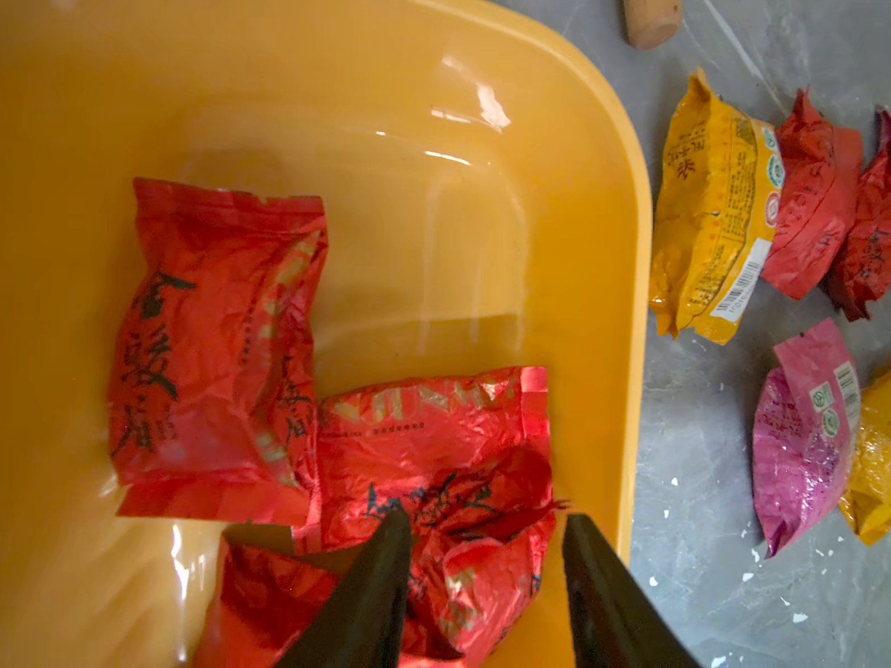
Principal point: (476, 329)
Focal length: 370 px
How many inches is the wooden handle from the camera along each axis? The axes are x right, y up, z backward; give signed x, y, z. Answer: 3.0, 5.0, -6.8
